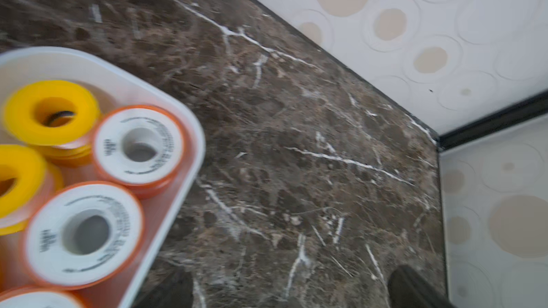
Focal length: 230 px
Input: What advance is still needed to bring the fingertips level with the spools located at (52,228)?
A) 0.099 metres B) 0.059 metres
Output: B)
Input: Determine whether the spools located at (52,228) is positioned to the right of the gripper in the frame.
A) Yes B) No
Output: B)
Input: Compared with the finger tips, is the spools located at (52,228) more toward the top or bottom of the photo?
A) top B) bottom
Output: A)
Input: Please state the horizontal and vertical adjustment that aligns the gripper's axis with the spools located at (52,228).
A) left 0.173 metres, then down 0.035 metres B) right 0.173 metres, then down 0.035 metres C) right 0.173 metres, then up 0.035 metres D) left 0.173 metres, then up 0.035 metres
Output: A)
